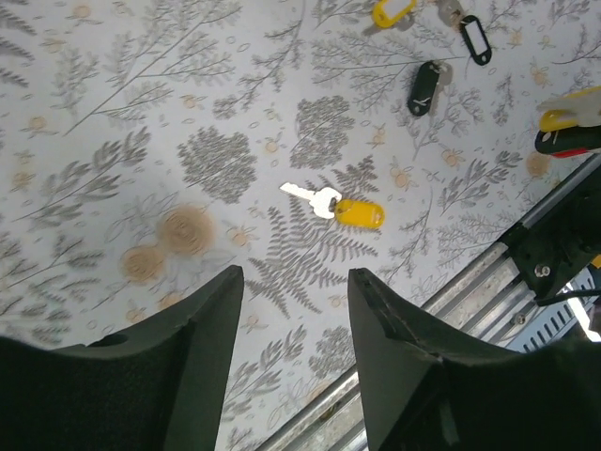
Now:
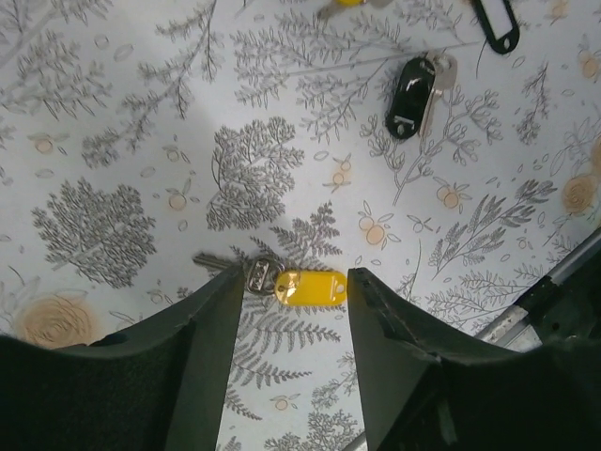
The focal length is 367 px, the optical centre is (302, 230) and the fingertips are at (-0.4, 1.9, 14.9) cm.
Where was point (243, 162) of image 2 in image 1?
[315, 123]
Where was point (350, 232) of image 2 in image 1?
[385, 177]
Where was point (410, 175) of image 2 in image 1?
[424, 141]
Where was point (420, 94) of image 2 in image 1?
[430, 85]
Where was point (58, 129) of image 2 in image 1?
[199, 92]
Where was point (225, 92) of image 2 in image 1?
[305, 77]
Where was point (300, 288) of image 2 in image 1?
[351, 213]
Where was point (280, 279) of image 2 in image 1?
[338, 204]
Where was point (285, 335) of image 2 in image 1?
[340, 249]
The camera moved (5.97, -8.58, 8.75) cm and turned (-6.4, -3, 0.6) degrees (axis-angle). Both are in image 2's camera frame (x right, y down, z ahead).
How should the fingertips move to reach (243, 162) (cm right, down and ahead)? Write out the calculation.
In image 1: (315, 123)
Lens distortion: small
With the camera's turn undone = (315, 123) rotated by (6.4, 3, -0.6) degrees = (334, 76)
Parallax in x = 334 - 243 = 91 px
Pixels from centre = 334 - 302 = 32 px
Depth = (focal length × move right - pixels from centre × move ahead) / parallax = (367 × 5.97 - 32 × 8.75) / 91 = (2190.99 - 280) / 91 = 1910.99 / 91 = 21.0 cm
Right of the camera = (x - centre x) × depth / focal length = (243 - 302) × 21.0 / 367 = -3.4 cm
Down from the camera = (y - centre y) × depth / focal length = (162 - 230) × 21.0 / 367 = -3.9 cm
From the fingertips = (right, down, depth) - fingertips = (-3.4, -3.9, 21.0) - (-0.4, 1.9, 14.9) = (-3.0, -5.8, 6.1) cm
Is that point where the fingertips would close? no
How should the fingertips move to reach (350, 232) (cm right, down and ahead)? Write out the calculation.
In image 1: (385, 177)
Lens distortion: small
With the camera's turn undone = (385, 177) rotated by (6.4, 3, -0.6) degrees = (407, 132)
Parallax in y = 132 - 232 = -100 px
Pixels from centre = 132 - 230 = -98 px
Depth = (focal length × move down - pixels from centre × move ahead) / parallax = (367 × (-8.58) - (-98) × 8.75) / (-100) = (-3148.86 - (-857.5)) / (-100) = -2291.36 / (-100) = 22.9 cm
Right of the camera = (x - centre x) × depth / focal length = (350 - 302) × 22.9 / 367 = 3.0 cm
Down from the camera = (y - centre y) × depth / focal length = (232 - 230) × 22.9 / 367 = 0.1 cm
From the fingertips = (right, down, depth) - fingertips = (3.0, 0.1, 22.9) - (-0.4, 1.9, 14.9) = (3.4, -1.8, 8.0) cm
Is that point where the fingertips would close? no
